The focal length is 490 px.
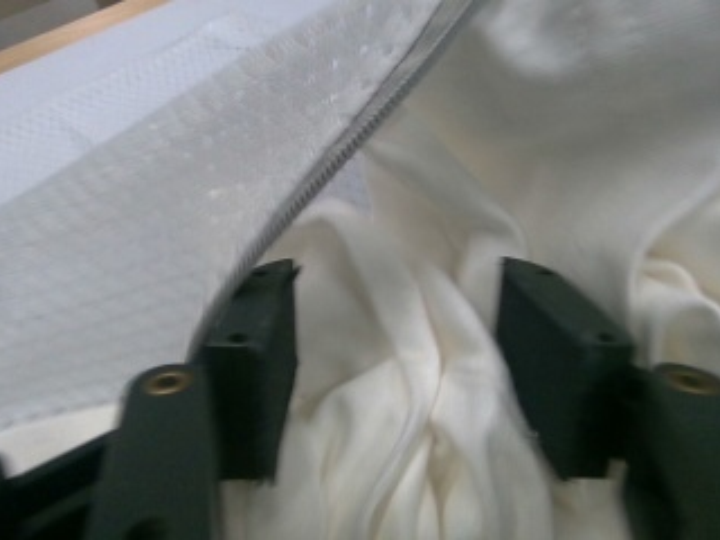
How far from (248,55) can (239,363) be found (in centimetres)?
28.8

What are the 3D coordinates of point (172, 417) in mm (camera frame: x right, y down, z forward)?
(-23, 18, 59)

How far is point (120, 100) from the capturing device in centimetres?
28.4

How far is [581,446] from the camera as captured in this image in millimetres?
75

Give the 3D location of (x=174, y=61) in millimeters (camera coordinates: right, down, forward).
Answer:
(-120, -134, 310)

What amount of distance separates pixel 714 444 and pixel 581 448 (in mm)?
21

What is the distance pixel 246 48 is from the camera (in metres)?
0.315

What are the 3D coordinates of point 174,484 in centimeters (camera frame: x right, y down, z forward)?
(-1.9, 2.2, 5.0)

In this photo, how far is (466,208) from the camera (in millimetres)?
122

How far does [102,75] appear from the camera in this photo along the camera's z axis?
304mm

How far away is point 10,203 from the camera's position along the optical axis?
228 millimetres

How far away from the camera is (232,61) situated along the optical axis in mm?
305

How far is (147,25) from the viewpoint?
0.348 meters

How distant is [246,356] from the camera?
2.71 inches

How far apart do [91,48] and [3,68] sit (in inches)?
3.27

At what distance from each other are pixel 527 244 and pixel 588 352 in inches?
2.02
